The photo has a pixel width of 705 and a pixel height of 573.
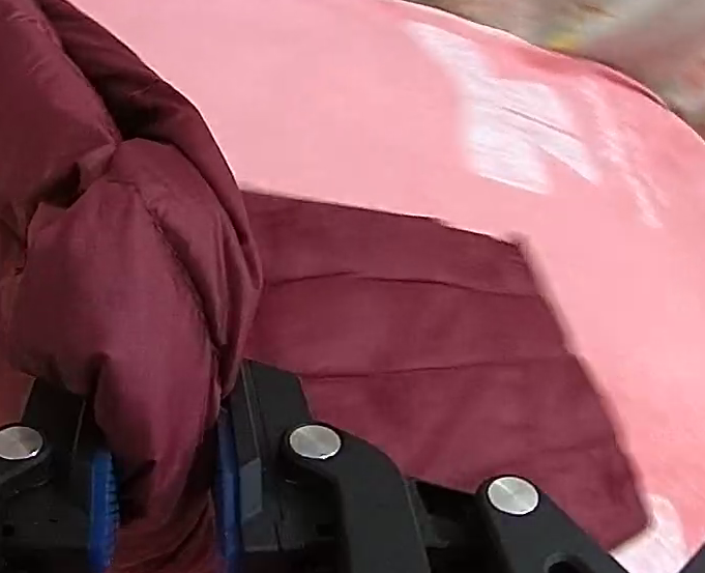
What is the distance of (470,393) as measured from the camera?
376 mm

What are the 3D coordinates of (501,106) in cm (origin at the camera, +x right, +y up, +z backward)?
(17.9, 19.7, -71.3)

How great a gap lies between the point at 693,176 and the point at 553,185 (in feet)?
1.311

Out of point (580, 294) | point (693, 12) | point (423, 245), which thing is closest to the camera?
point (423, 245)

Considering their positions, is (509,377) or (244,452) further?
(509,377)

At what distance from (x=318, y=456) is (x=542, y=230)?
0.554m

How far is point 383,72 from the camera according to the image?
2.030ft

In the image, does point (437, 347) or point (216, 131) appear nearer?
point (437, 347)

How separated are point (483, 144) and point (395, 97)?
0.107 metres

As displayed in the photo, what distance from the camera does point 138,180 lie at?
0.091 m

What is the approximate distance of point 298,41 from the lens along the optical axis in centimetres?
58.2

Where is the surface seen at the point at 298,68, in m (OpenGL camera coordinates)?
(-0.045, 0.197, -0.563)

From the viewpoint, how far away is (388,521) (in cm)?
7.4

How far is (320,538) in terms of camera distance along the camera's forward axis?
0.250 feet

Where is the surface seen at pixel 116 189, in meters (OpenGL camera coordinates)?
(-0.034, 0.014, -0.088)

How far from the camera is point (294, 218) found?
0.384m

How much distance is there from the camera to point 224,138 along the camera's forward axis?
0.480 metres

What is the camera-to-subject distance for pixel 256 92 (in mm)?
522

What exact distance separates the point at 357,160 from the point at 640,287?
0.338 m

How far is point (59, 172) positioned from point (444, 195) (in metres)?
0.488

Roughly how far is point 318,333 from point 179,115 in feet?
0.795

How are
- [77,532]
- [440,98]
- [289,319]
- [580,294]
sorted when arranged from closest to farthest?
[77,532] < [289,319] < [580,294] < [440,98]

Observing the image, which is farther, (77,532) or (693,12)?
(693,12)
